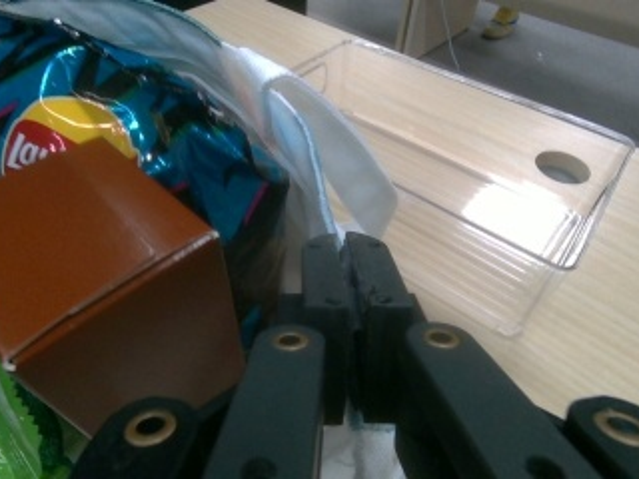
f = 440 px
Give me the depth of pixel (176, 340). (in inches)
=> 4.5 in.
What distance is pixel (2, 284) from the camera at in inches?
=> About 3.5 in from the camera.
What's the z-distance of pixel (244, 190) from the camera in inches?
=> 6.0 in or so.
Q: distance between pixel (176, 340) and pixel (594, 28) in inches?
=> Roughly 64.7 in in a straight line.
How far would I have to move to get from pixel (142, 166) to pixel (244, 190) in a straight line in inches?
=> Just about 1.5 in.
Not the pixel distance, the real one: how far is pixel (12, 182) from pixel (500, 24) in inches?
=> The distance is about 92.6 in.
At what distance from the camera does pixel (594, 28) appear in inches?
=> Pixel (594, 28) sits about 52.8 in away.
